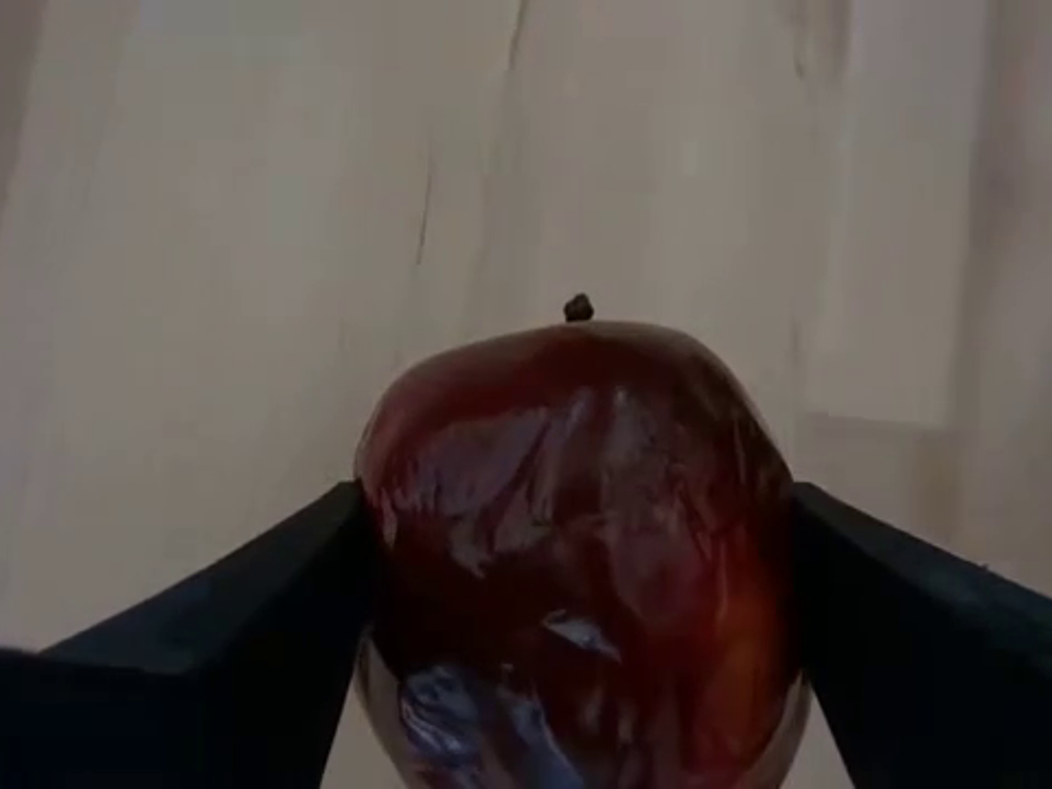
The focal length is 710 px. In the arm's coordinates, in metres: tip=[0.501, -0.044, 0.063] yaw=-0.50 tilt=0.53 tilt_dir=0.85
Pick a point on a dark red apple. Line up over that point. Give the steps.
Dark red apple: at (579, 549)
Where the gripper would land: (583, 524)
Gap right in the image ≈ -0.006 m
Gap up in the image ≈ -0.002 m
Image right, in the arm's axes = (cos(yaw), sin(yaw)) = (cos(-0.50), sin(-0.50)) = (0.878, -0.479)
Image up, in the arm's axes = (-sin(yaw), cos(yaw)) = (0.479, 0.878)
Move = gap right × image right + gap up × image up = -0.006 × (0.878, -0.479) + (-0.002) × (0.479, 0.878) = (-0.006, 0.001) m
Target = tip + move = (0.501, -0.044) + (-0.006, 0.001) = (0.495, -0.043) m
Length of the move = √((-0.006)² + 0.001²) = 0.006 m
Lined up already (within 0.02 m)? 0.006 < 0.02, so yes
